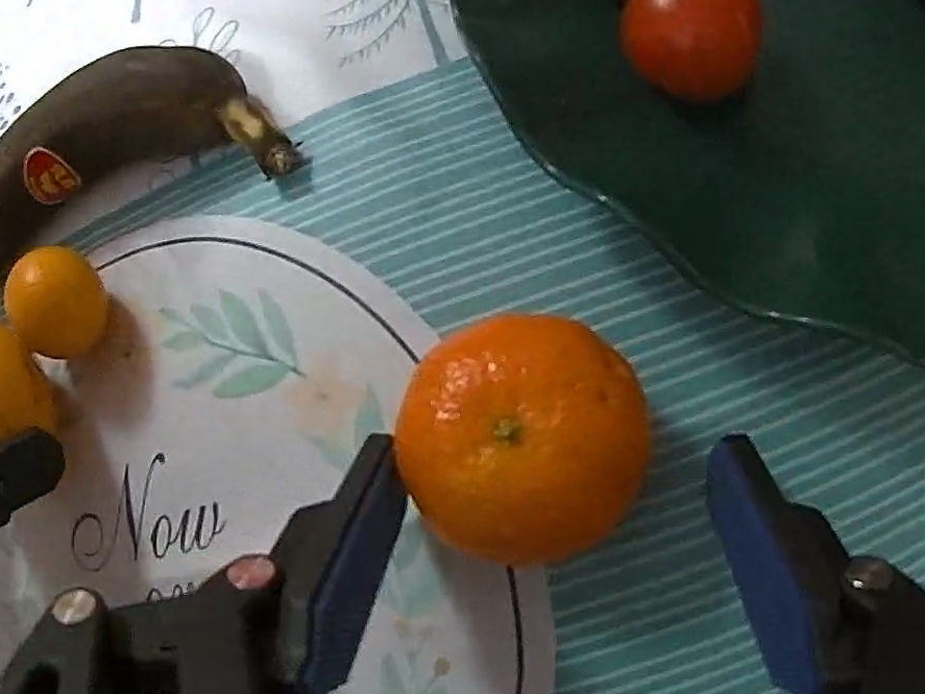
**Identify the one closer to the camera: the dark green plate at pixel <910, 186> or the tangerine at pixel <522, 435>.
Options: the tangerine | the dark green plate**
the tangerine

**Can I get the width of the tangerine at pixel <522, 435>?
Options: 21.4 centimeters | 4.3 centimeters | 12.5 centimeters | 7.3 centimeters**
4.3 centimeters

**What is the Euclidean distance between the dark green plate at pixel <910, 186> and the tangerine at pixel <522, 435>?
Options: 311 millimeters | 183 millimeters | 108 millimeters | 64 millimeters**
108 millimeters

